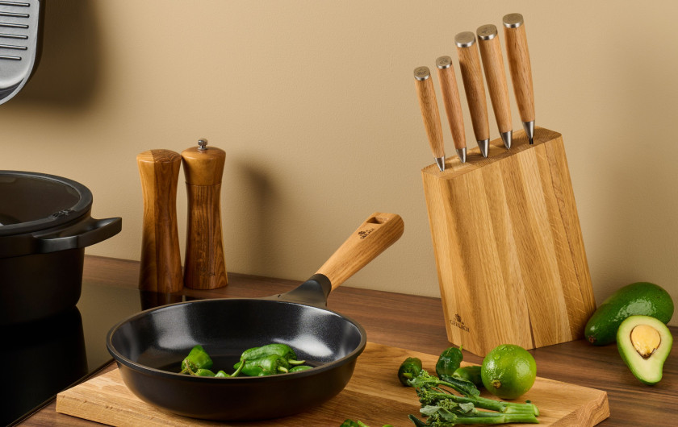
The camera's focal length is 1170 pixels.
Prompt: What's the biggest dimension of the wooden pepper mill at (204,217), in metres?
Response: 0.19m

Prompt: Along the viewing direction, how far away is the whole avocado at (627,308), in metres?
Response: 1.30m

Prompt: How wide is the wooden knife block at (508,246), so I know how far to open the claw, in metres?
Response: 0.16m

